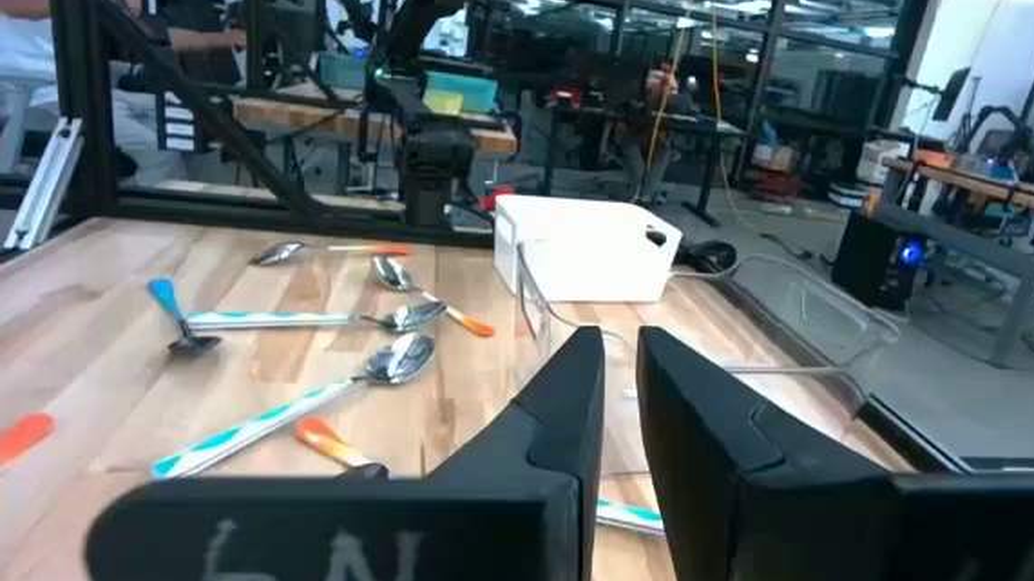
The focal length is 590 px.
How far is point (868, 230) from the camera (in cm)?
350.0
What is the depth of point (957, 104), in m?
3.893
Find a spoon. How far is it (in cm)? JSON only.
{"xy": [395, 366], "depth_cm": 41.3}
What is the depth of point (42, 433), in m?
0.305
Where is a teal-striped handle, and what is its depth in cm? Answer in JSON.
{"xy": [236, 438], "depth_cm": 32.1}
